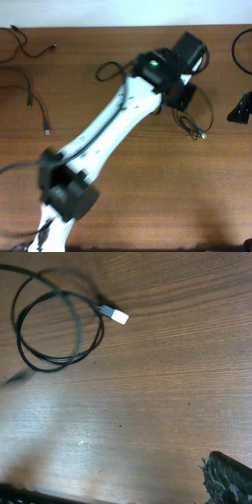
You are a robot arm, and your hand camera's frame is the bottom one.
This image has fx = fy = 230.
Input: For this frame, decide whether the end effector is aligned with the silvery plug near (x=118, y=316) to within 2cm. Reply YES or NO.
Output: NO
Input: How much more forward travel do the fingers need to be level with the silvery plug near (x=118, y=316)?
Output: About 205mm
